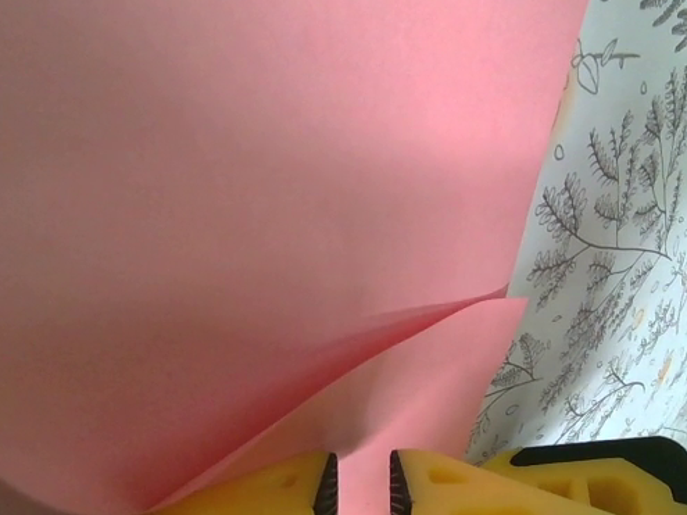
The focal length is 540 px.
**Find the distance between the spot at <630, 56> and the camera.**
118 mm

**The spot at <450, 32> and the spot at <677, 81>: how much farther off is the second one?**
64 mm

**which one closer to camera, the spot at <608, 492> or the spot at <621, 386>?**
the spot at <608, 492>

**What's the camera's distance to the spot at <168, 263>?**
61 mm

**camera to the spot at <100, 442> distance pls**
62 mm

